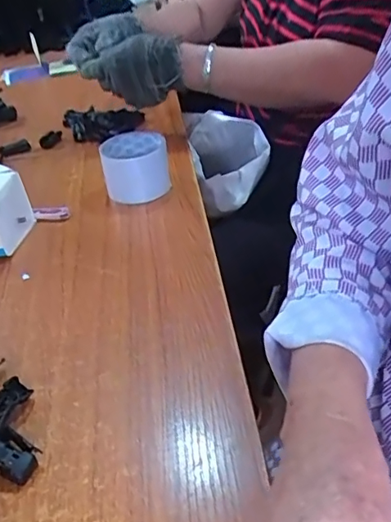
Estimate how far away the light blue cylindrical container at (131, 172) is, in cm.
66.7
